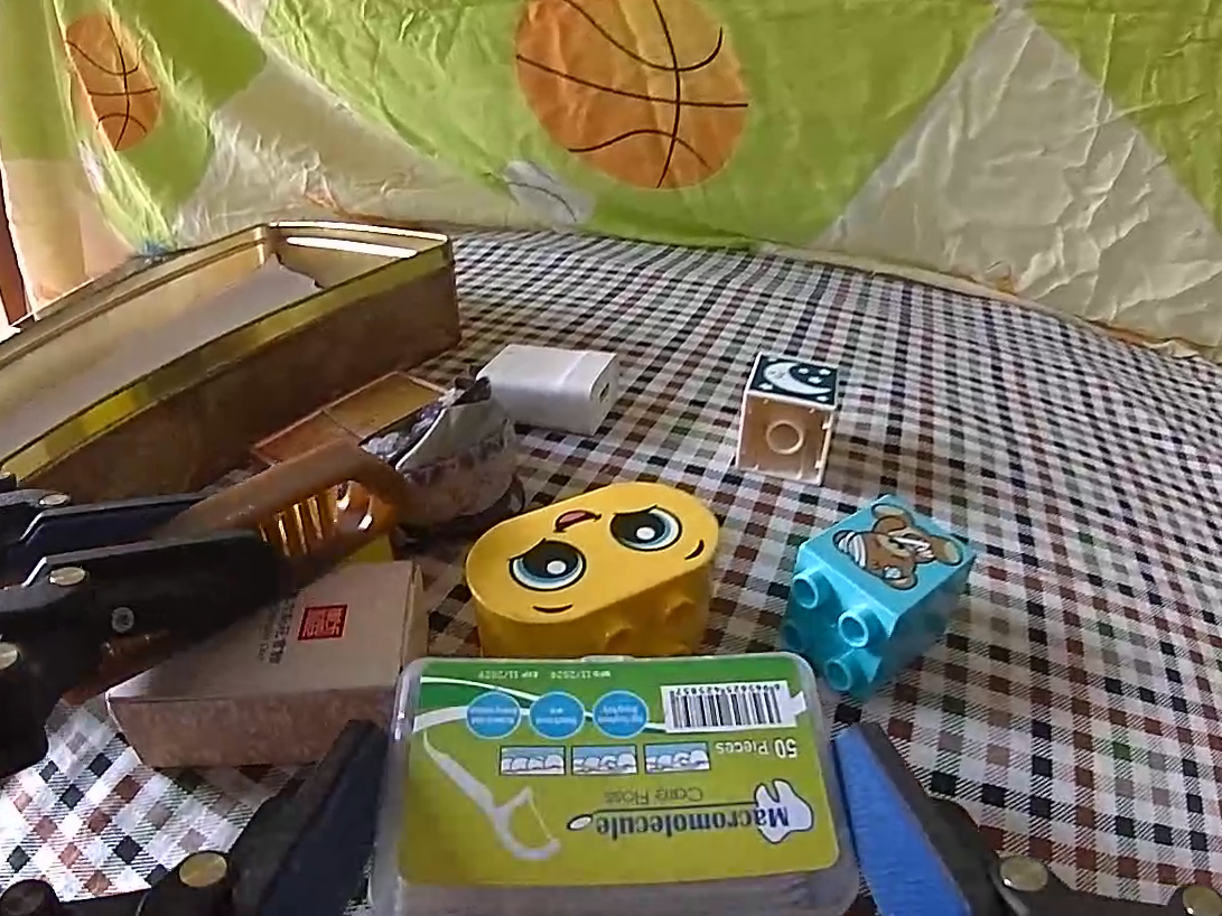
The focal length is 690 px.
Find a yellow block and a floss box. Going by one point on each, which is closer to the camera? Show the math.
Yellow block: pixel (589, 563), depth ~ 15.4 cm
Floss box: pixel (614, 785), depth ~ 10.5 cm
Comparison: 10.5 < 15.4
Answer: floss box
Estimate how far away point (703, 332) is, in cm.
33.7
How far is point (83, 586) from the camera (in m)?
0.095
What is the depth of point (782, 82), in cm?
34.4
